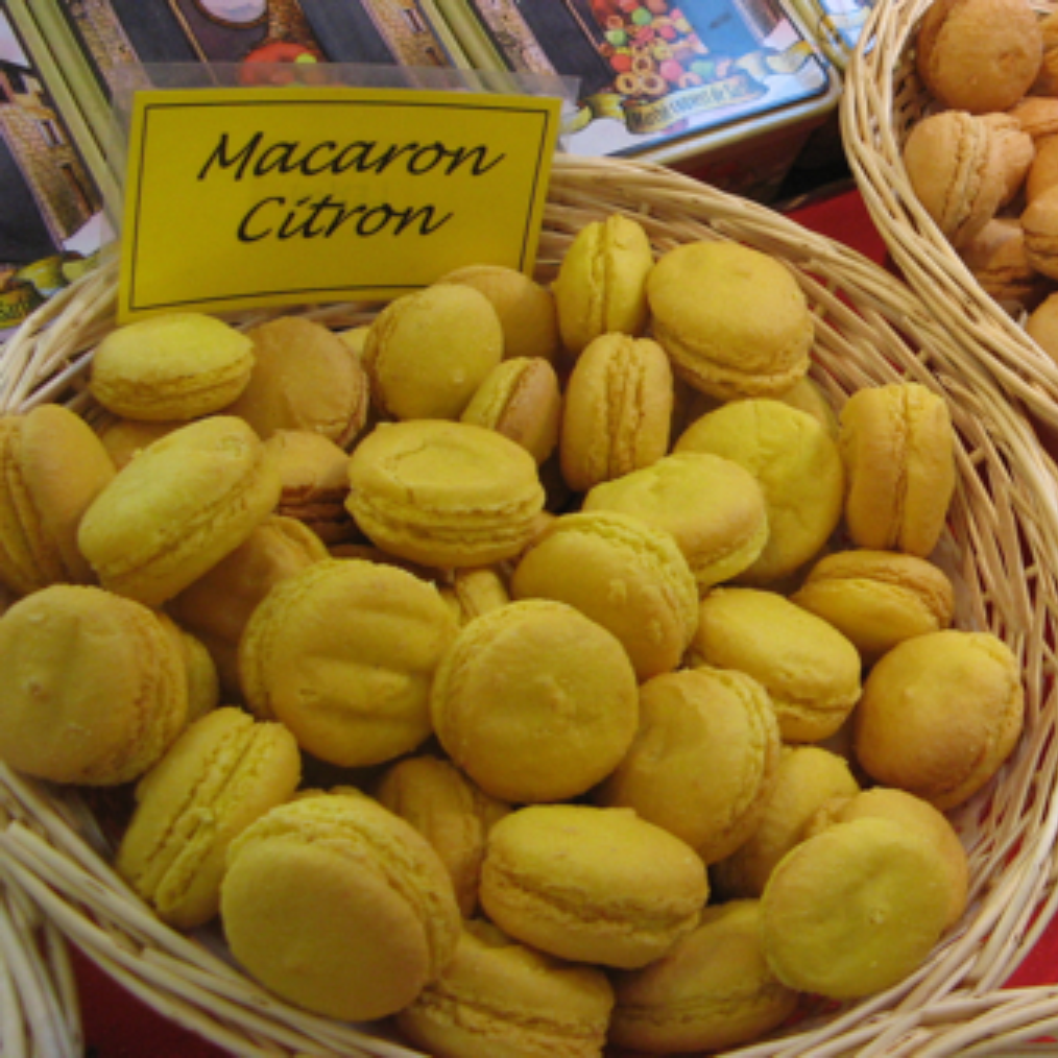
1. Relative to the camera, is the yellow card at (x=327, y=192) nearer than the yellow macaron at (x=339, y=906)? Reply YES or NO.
NO.
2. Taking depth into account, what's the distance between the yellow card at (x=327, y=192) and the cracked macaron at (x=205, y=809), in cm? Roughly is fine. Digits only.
16
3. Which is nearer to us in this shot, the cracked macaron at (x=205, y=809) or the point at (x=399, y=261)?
cracked macaron at (x=205, y=809)
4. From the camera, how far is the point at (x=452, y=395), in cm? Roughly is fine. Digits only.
37
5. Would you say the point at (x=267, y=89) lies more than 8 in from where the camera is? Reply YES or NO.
YES.
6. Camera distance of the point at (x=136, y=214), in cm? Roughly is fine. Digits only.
35
